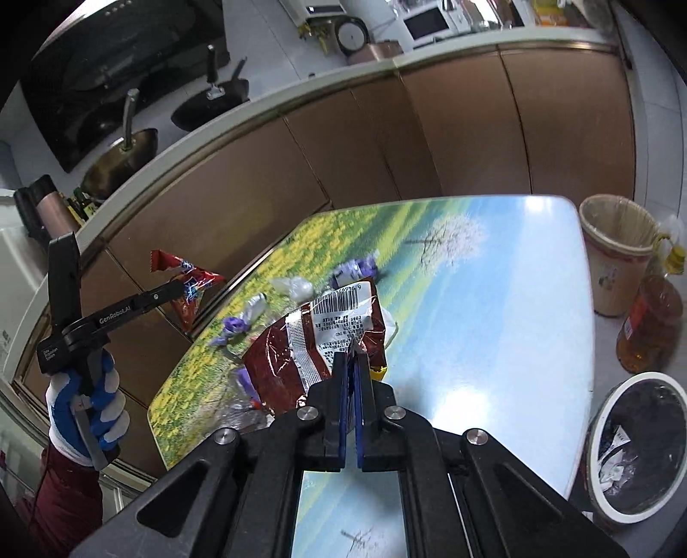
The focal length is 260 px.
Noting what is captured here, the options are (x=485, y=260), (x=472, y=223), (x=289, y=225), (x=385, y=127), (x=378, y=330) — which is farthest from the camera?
(x=385, y=127)

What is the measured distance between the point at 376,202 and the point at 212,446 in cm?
94.2

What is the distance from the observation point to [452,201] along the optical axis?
1.342 feet

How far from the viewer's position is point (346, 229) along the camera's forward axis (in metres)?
0.503

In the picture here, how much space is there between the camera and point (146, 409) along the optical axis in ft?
1.727

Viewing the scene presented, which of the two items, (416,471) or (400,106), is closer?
(416,471)

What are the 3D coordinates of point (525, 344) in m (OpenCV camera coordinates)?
(0.154, 0.045, 0.193)

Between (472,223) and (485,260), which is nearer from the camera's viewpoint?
(485,260)

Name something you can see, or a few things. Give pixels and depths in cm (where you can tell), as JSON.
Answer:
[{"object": "table", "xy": [515, 301], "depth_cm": 22.7}, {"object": "black-lined bin", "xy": [601, 429]}]

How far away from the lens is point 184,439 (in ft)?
0.907

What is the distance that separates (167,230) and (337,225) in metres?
0.404

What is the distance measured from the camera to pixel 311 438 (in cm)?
7.1

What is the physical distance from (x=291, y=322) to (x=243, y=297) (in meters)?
0.379

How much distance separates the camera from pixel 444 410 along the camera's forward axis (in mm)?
189

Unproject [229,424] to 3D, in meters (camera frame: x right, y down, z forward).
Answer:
(-0.148, 0.162, 0.270)

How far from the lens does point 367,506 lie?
154mm

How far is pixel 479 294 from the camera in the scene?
25.6 cm

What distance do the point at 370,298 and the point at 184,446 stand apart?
33.4 cm
